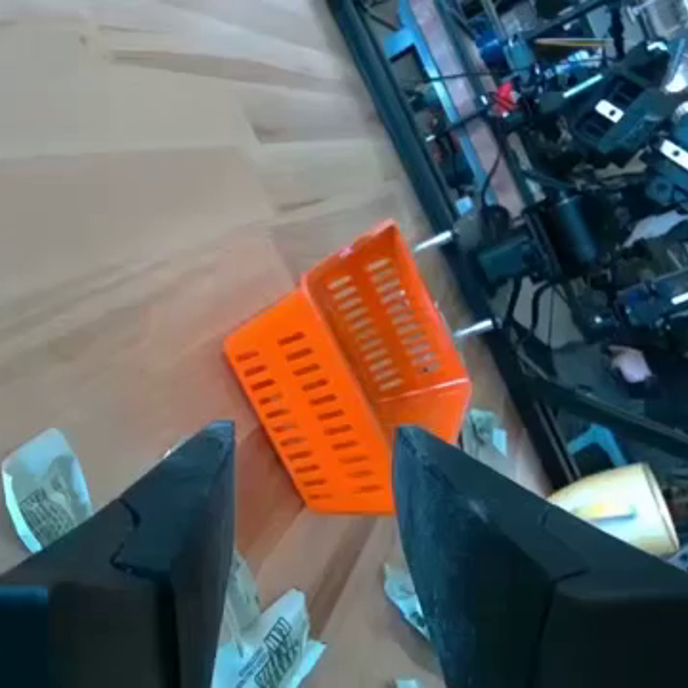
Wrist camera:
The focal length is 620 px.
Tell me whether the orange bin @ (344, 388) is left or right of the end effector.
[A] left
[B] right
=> B
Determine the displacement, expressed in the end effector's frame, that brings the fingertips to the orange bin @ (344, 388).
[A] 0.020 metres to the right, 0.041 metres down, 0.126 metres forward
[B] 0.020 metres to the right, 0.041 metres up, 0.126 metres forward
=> A
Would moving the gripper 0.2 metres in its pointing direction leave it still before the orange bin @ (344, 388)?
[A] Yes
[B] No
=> B
